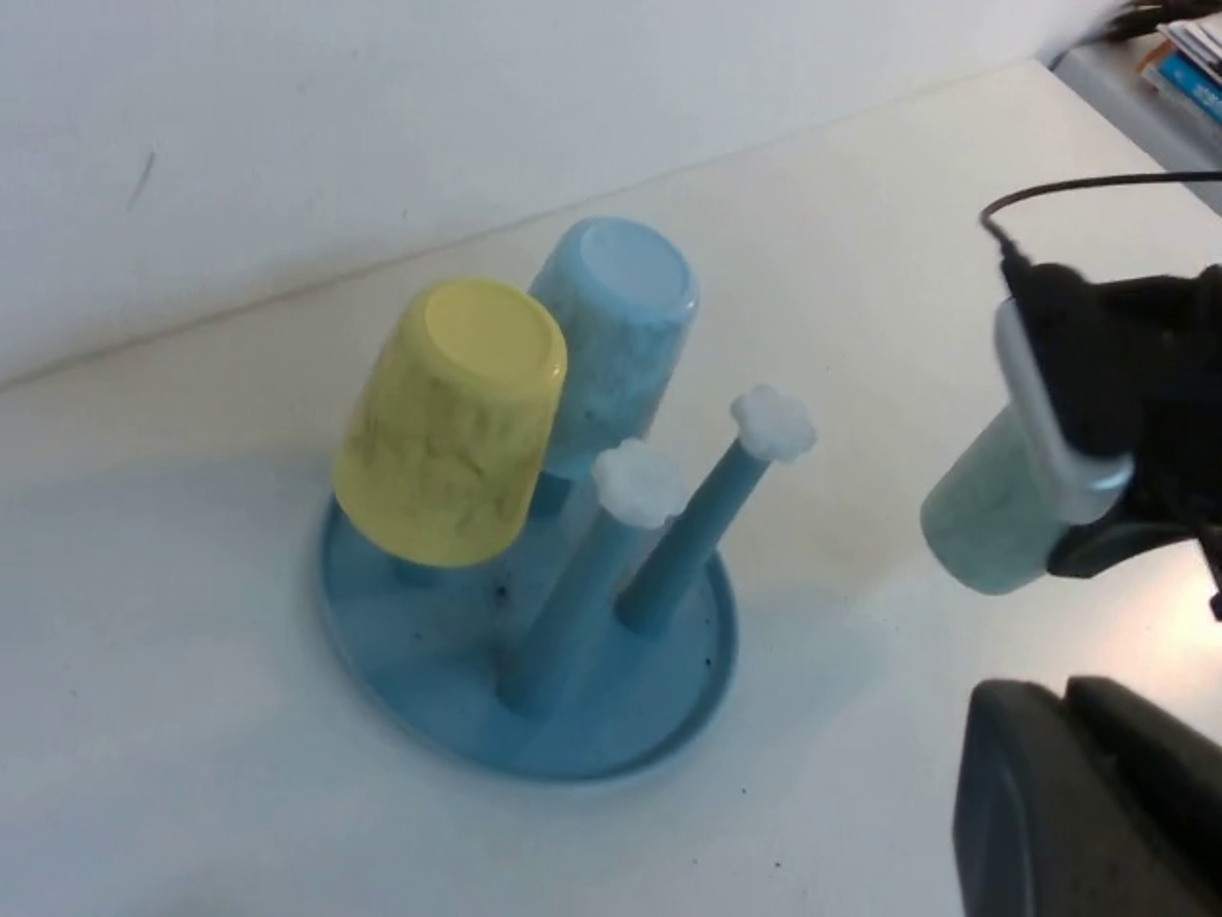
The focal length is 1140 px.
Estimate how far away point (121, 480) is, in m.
0.470
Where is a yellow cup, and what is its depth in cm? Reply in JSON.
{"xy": [440, 463], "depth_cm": 38.4}
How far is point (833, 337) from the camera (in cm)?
69.1
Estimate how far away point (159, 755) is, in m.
0.412
